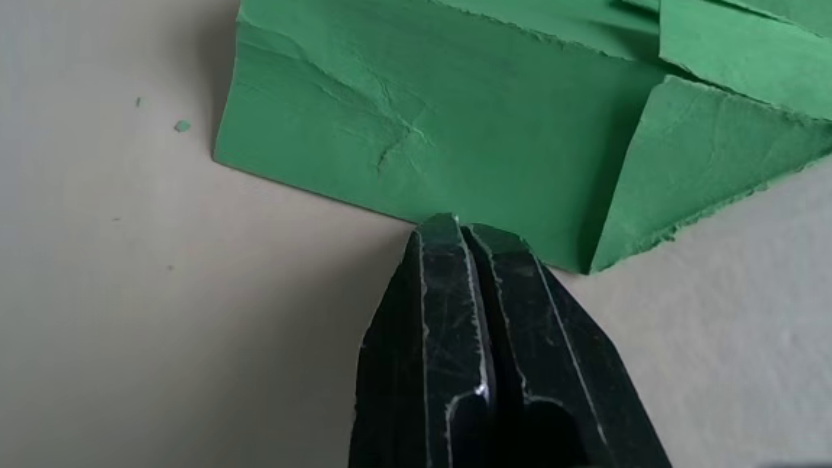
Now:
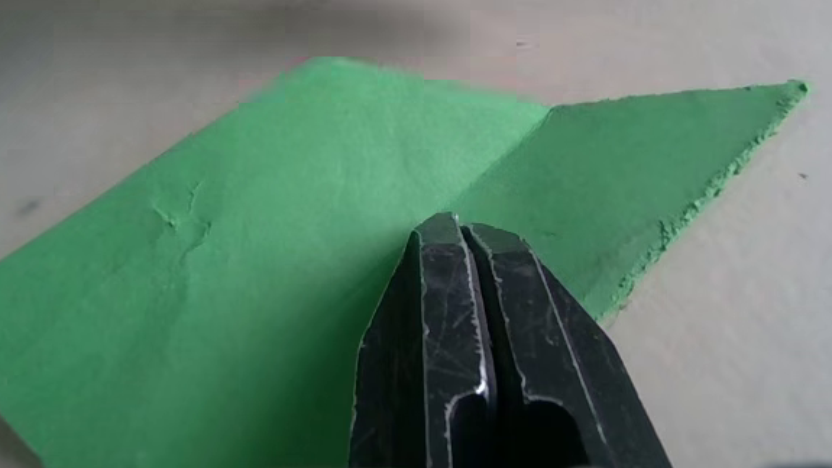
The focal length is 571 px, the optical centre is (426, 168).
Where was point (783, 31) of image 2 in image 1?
out of view
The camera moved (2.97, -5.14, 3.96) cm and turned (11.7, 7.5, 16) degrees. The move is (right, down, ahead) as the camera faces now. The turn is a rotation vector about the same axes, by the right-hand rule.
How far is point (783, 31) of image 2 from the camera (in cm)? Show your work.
Match in image 1: out of view, so can't triangulate
Depth ~ 13.9 cm
